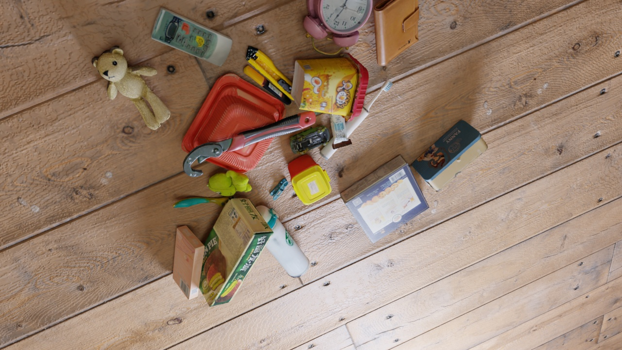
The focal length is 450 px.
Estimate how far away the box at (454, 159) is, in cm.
108.8
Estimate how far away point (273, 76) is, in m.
0.89
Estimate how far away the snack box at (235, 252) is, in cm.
101.2
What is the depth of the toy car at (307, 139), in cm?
97.0
